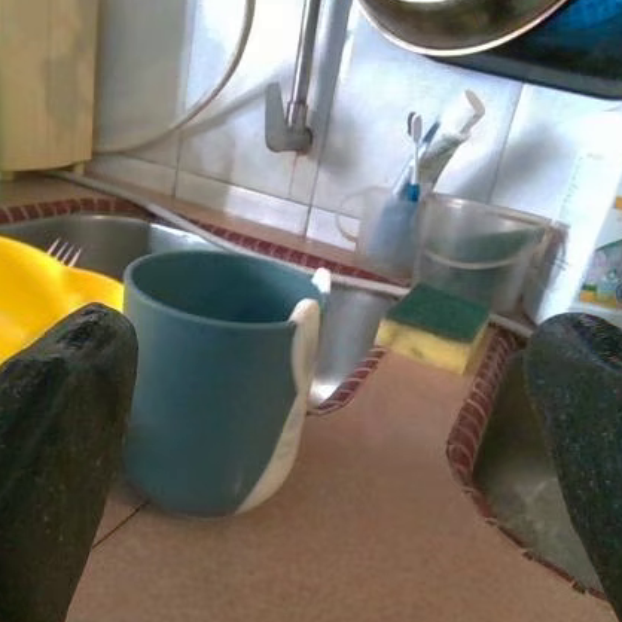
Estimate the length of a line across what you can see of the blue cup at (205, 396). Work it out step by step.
Actual size ≈ 11.4 cm
Edges: (183, 512), (233, 251)
Apparent size = sqrt((233 - 183)^2 + (512 - 251)^2) = 266 px
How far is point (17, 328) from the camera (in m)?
0.289
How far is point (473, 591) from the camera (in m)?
0.238
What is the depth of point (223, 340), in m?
0.203
